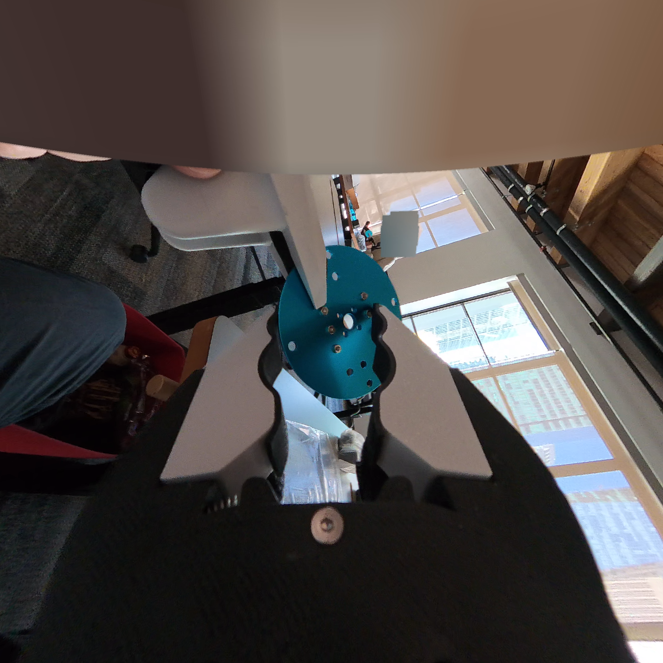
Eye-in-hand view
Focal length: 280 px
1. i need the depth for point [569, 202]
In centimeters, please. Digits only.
372.6
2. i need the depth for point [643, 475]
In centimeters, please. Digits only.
253.6
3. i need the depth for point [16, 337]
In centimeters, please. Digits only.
27.5
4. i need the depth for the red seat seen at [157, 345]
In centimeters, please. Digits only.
86.6
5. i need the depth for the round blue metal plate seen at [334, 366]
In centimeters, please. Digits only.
14.2
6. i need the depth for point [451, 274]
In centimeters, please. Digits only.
428.6
